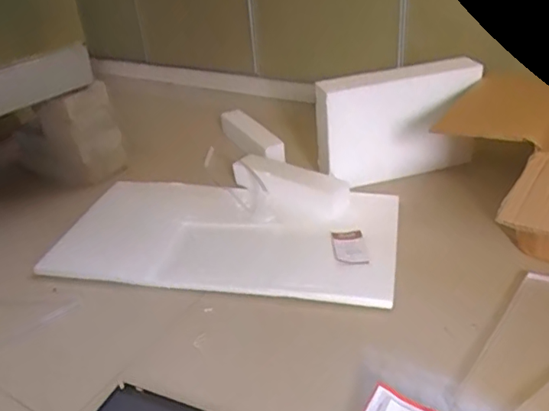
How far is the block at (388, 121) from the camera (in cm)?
100.1
